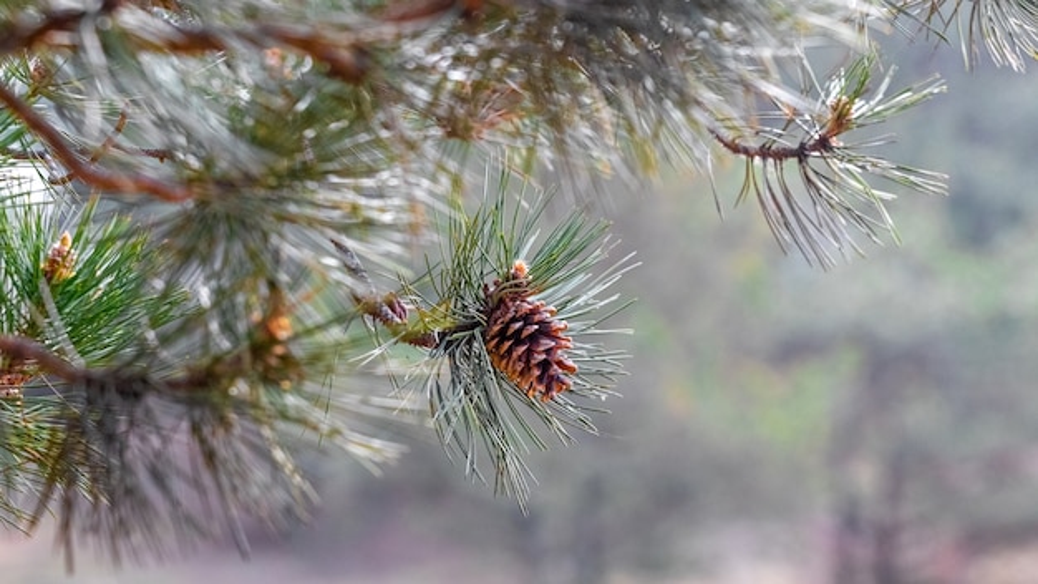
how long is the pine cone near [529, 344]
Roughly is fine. 51 millimeters
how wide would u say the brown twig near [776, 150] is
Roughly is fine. 6 millimeters
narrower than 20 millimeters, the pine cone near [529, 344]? nope
